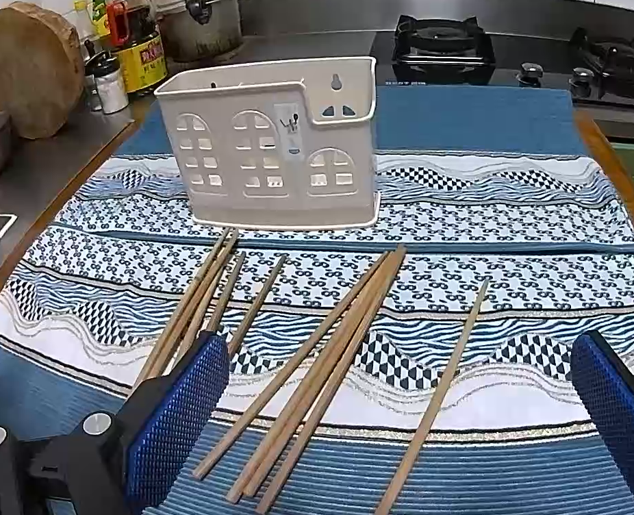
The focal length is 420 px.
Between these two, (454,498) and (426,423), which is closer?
(454,498)

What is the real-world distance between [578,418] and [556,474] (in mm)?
44

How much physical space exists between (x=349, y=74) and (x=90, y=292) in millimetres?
324

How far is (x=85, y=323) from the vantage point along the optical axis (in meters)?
0.351

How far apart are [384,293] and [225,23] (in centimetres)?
87.6

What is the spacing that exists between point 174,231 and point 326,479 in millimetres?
286

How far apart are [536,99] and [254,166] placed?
40.7 centimetres

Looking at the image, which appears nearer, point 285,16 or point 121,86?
point 121,86

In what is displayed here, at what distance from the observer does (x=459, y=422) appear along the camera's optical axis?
245mm

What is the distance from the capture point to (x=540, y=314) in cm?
28.8

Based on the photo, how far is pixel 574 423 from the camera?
0.729 ft

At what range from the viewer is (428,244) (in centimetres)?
35.3

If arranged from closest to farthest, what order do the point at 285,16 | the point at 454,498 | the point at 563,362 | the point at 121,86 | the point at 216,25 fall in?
1. the point at 454,498
2. the point at 563,362
3. the point at 121,86
4. the point at 216,25
5. the point at 285,16

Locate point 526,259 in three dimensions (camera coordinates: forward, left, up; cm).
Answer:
(32.9, -17.7, -0.5)

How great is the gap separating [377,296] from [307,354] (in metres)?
0.069

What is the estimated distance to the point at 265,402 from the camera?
0.907 ft

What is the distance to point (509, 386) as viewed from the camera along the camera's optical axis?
0.254m

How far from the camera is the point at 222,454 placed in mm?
250

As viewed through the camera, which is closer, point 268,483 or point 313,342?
point 268,483

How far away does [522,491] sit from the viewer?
0.663 ft

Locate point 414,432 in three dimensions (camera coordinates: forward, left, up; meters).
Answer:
(0.246, -0.057, -0.112)

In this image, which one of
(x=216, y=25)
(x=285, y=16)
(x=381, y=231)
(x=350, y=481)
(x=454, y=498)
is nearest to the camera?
(x=454, y=498)

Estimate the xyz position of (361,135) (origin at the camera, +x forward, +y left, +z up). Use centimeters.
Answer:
(32.8, -3.5, 9.7)
